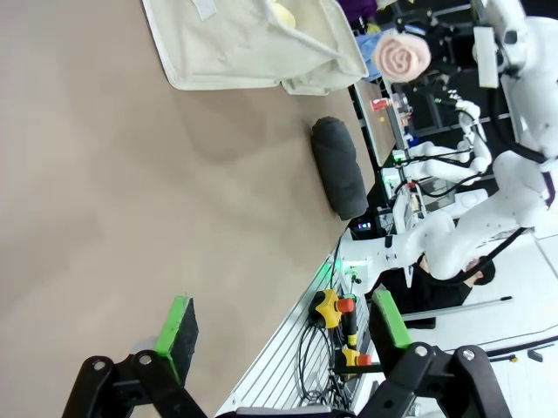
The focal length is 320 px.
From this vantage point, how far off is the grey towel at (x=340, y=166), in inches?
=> 23.9
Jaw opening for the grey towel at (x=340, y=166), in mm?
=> 80
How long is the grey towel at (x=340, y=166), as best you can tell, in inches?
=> 8.3
